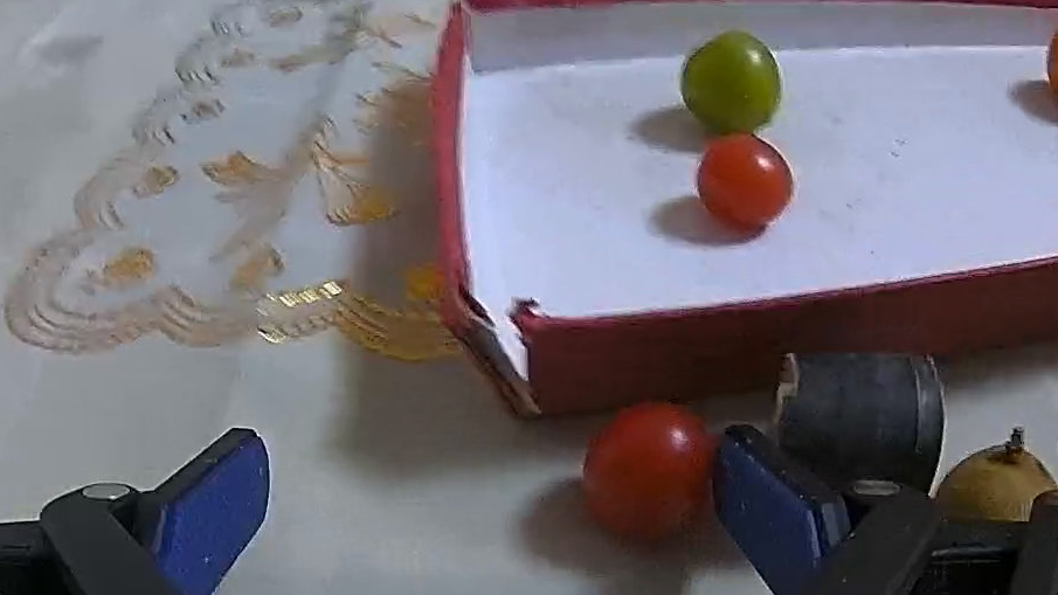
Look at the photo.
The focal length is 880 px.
(1) If I tell a helper to swap the brown fruit seen at [986, 489] with the green tomato seen at [731, 80], in which direction would they carry the green tomato seen at [731, 80] across the image, left or right?
Solution: right
(2) If a cover slid in from the right edge of the image, would the green tomato seen at [731, 80] be hidden after or before the brown fruit seen at [986, 489]?
Solution: after
(3) If this photo were flipped top to bottom, which half would the part of the red tray seen at [875, 303] appear in, right or left?
Solution: right
(4) Which of the small red tomato seen at [741, 181] or the brown fruit seen at [986, 489] would a ball rolled straight from the camera at constant speed take longer to hit, if aimed at each in turn?
Solution: the small red tomato
